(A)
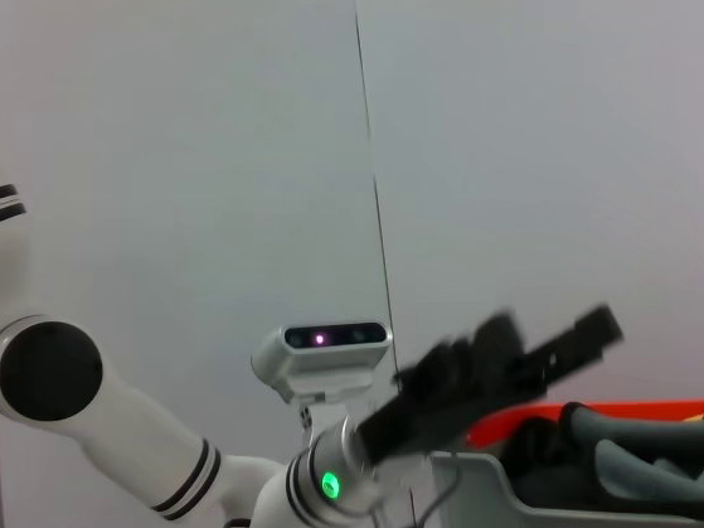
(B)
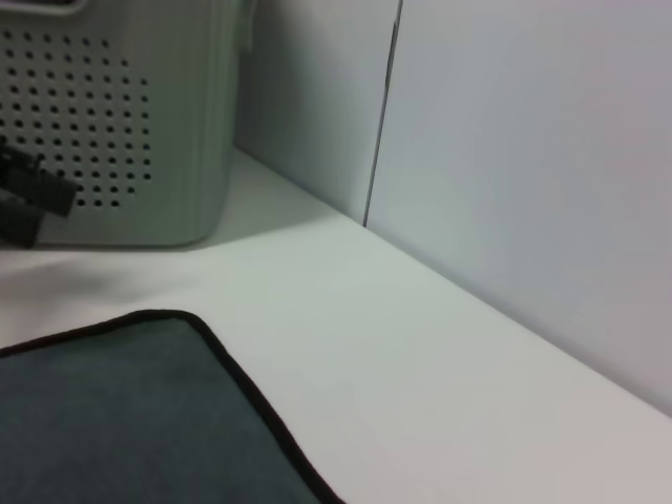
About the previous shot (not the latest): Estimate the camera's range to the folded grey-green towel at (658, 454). Maybe 617 millimetres.
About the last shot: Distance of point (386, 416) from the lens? Close to 340 millimetres.
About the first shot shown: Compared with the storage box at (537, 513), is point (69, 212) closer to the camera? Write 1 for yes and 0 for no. 0
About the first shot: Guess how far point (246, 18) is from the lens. Point (246, 18) sits about 809 millimetres away.
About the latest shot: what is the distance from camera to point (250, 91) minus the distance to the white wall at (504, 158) It's 268 millimetres deeper.
